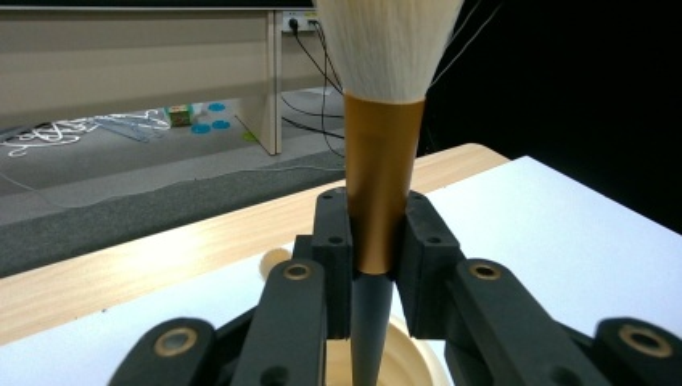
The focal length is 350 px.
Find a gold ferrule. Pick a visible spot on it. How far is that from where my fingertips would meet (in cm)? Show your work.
Where the fingertips would meet: at (370, 216), depth ≈ 11.4 cm
Gold ferrule: at (382, 124), depth ≈ 7.6 cm
Ahead = object depth - fingertip depth = 7.6 - 11.4 = -3.8 cm
Right of the fingertips ≈ -0.1 cm
Down from the fingertips ≈ -2.2 cm
Straight-line distance = sqrt(ahead^2 + right^2 + down^2) = sqrt((-3.8)^2 + (-0.1)^2 + (-2.2)^2) = 4.4 cm
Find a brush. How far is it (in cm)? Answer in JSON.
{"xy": [386, 36], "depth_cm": 6.4}
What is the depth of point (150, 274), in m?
0.33
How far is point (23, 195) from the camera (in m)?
1.33
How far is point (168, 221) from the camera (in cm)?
131.9
